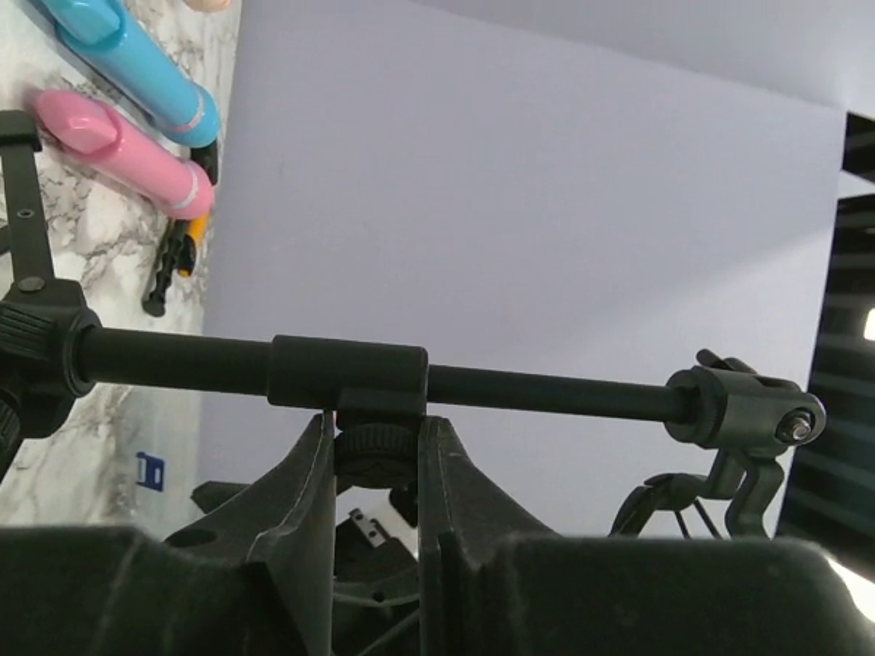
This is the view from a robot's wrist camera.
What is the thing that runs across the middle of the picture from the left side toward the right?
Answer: It is a black rod with clamp-like fittings, which looks like part of a stand.
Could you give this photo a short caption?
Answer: Gripper closing on a black stand
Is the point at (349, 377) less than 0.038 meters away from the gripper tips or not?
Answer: Yep.
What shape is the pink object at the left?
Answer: It is a long, rounded cylinder, with a raised piece near one end.
